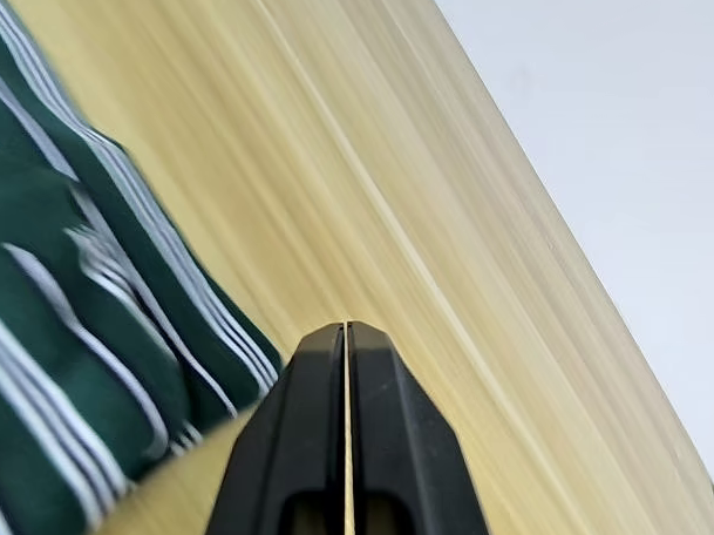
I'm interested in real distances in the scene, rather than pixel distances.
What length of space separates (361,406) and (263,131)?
0.625ft

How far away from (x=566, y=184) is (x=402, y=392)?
454 mm

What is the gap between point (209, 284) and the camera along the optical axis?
149 millimetres

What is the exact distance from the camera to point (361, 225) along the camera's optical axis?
22.9cm

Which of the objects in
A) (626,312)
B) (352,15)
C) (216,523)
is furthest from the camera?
(626,312)

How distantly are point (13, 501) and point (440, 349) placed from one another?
0.200 meters

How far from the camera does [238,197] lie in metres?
0.183

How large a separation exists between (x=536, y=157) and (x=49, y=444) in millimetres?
495

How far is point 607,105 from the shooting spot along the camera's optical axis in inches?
15.27

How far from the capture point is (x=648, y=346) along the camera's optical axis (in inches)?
17.47

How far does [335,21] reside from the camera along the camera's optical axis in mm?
297

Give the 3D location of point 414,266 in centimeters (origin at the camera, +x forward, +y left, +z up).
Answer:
(24.2, -3.9, 0.0)

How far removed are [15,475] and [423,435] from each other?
0.359 feet

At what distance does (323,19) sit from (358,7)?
0.057m

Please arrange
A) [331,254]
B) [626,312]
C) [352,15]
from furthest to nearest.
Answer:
[626,312] → [352,15] → [331,254]

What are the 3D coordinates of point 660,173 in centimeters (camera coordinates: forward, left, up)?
(37.6, -31.5, 9.8)

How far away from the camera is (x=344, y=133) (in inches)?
10.01

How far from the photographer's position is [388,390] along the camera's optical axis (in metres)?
0.064

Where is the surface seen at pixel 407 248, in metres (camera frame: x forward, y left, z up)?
(0.246, -0.035, 0.013)

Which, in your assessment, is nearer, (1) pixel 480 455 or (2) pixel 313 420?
(2) pixel 313 420

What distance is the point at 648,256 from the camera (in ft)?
1.335

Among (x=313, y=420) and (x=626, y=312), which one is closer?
(x=313, y=420)

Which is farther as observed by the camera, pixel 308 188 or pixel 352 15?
pixel 352 15
